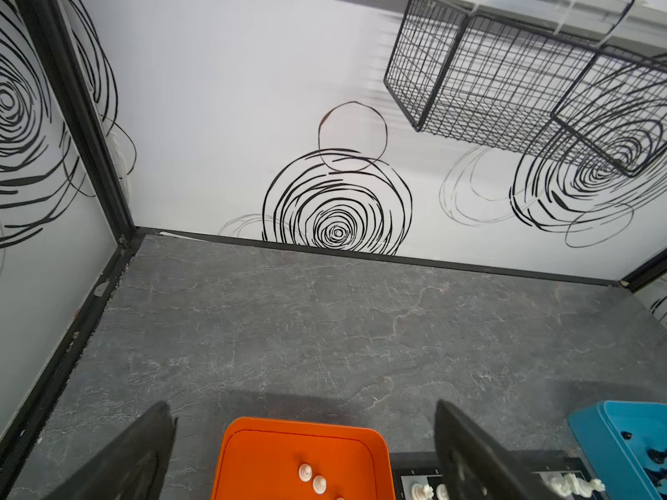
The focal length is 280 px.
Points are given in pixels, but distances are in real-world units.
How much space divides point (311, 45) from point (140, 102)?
0.28 metres

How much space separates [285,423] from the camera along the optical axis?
313mm

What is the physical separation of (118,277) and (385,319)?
46.5cm

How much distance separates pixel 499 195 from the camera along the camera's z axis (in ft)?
1.95

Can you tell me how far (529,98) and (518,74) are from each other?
54 millimetres

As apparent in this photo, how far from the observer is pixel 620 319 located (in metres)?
0.66

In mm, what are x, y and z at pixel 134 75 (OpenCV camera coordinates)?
(-297, -243, 391)

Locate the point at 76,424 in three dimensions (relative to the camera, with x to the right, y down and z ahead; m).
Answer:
(-0.300, 0.190, 0.293)

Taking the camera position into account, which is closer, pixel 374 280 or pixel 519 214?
pixel 374 280

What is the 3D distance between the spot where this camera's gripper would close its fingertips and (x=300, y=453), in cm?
30.3

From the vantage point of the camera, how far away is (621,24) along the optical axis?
0.38 meters

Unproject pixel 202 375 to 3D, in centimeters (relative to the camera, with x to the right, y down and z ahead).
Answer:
(-18.2, 16.2, 36.6)

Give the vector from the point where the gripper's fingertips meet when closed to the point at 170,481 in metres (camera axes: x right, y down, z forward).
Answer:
(-0.169, 0.186, 0.194)

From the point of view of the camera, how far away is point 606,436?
41.3cm

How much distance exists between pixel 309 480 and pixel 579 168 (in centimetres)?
66.7

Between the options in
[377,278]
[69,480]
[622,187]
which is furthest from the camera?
[622,187]

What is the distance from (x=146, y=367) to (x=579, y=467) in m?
0.59

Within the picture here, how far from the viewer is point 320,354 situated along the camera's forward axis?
0.43 metres

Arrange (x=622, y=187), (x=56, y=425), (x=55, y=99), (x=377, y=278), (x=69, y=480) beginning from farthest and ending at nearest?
(x=622, y=187) > (x=377, y=278) > (x=55, y=99) > (x=56, y=425) > (x=69, y=480)

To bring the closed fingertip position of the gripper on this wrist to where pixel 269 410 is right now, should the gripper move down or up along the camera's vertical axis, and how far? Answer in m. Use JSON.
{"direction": "down", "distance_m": 0.147}

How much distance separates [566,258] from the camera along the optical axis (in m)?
0.72

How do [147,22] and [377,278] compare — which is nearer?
[147,22]

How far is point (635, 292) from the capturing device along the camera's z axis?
78.2cm

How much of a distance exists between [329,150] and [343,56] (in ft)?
0.44

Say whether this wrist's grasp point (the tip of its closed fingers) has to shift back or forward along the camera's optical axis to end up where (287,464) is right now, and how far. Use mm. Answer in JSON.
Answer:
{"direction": "forward", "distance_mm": 232}

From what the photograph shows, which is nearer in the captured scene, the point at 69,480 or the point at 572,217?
the point at 69,480

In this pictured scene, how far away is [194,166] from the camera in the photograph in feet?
1.59
